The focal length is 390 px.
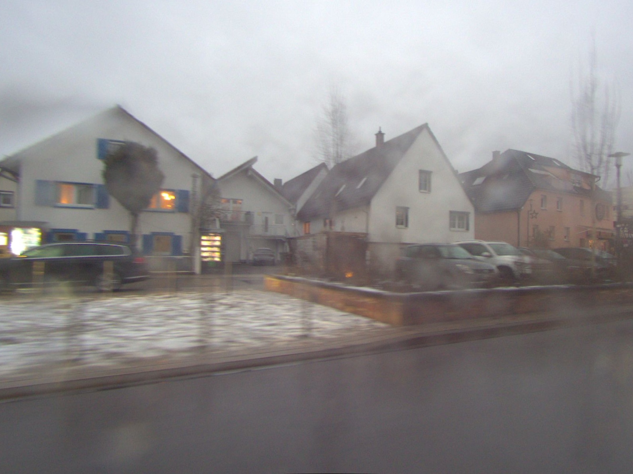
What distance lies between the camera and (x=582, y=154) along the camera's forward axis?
10.4 metres

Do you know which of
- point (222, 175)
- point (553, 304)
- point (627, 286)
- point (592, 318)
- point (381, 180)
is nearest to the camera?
point (592, 318)

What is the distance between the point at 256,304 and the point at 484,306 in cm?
464

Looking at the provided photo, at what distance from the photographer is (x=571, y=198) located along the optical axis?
36.1 m

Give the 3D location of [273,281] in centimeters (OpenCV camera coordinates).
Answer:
(-129, 128, 1179)

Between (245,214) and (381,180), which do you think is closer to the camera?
(381,180)

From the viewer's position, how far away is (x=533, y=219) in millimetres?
33434

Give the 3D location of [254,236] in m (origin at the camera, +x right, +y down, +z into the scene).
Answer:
(-5.78, -0.06, 36.97)

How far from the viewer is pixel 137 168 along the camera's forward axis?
59.0ft

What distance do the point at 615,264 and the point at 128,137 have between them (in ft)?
65.8

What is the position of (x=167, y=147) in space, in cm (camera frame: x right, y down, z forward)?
(-771, -444, 2061)

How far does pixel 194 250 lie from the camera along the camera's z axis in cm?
2079

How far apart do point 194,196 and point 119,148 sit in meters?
4.33

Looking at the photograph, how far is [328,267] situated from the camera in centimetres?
991

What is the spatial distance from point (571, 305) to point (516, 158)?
3523cm

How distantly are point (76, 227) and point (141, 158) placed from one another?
15.0 ft

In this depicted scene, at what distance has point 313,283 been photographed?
30.2 feet

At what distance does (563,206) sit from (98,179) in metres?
37.5

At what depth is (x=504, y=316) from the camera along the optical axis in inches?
279

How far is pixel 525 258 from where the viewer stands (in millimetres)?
9916

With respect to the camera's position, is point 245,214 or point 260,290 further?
point 245,214

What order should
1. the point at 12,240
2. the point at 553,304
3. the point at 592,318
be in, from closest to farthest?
the point at 592,318, the point at 553,304, the point at 12,240

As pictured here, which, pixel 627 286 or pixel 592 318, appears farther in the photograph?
pixel 627 286
